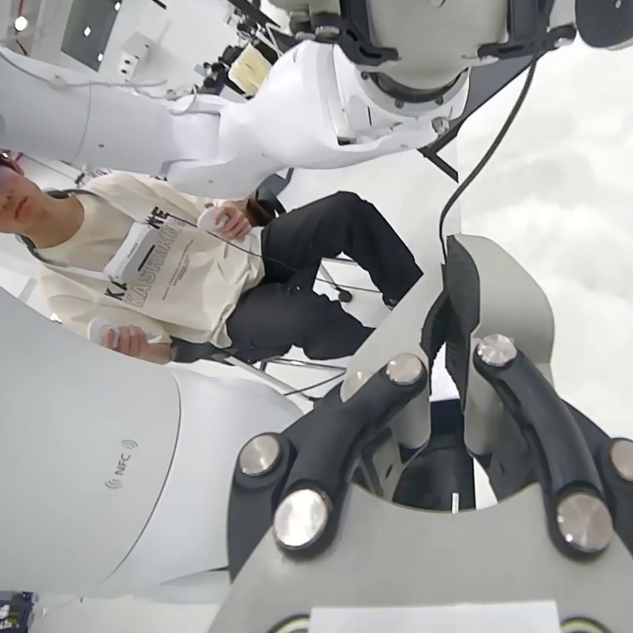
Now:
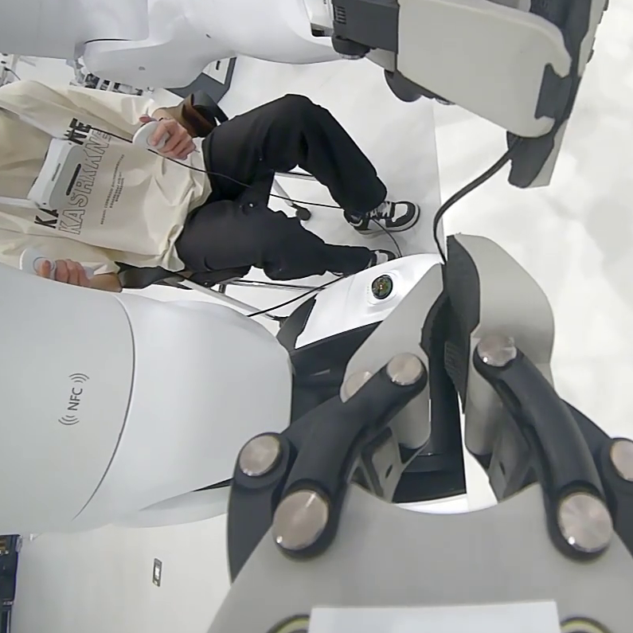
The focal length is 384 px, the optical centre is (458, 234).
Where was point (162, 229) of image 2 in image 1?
[216, 307]
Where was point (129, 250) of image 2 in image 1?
[184, 324]
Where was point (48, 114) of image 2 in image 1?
[134, 201]
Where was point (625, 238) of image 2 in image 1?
[629, 330]
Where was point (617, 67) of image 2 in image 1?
[618, 172]
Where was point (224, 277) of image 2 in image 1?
[267, 355]
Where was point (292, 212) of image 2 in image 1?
[335, 295]
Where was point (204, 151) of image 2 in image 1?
[262, 238]
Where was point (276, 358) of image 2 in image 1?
hidden
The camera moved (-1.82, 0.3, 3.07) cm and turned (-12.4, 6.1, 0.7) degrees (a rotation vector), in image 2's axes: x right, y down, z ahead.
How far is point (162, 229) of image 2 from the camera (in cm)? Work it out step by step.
Same point in image 1: (216, 307)
Lens distortion: too large to triangulate
Depth ≈ 85.2 cm
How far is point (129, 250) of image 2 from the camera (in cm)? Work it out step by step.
Same point in image 1: (184, 324)
Lens distortion: too large to triangulate
Depth ≈ 82.7 cm
